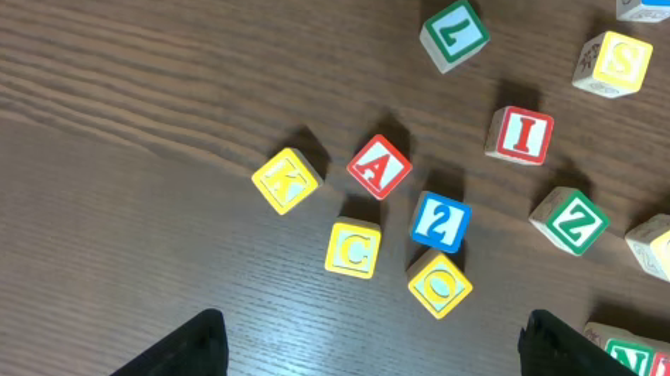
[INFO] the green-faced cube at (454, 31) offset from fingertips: right by 50 millimetres, up by 28 millimetres, forward by 212 millimetres
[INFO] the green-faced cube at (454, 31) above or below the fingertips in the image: above
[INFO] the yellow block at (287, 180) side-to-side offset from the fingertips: left by 49 millimetres
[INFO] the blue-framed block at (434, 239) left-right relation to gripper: right
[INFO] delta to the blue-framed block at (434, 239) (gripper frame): right by 39 millimetres, down by 85 millimetres, forward by 160 millimetres
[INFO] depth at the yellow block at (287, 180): 276 millimetres
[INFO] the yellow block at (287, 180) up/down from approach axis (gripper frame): down by 53 millimetres
